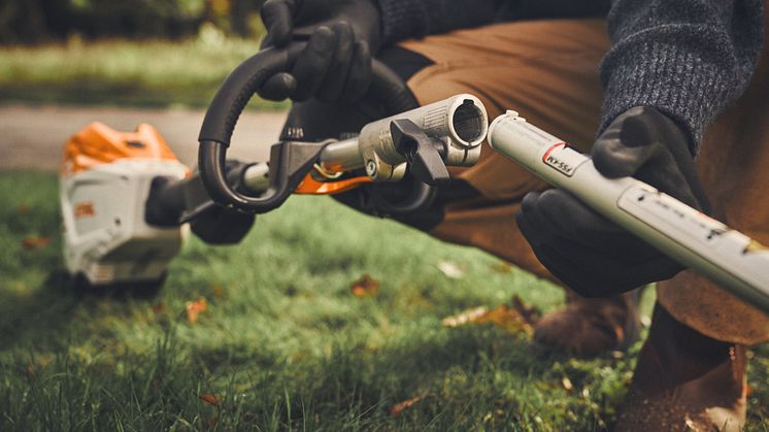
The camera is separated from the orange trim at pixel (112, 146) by 142.9 cm.
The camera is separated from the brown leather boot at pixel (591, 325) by 129.3 cm.
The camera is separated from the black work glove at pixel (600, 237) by 80.9 cm.
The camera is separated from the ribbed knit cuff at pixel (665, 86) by 85.7 cm.
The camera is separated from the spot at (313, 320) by 139.2 cm.
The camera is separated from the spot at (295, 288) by 152.9 cm.
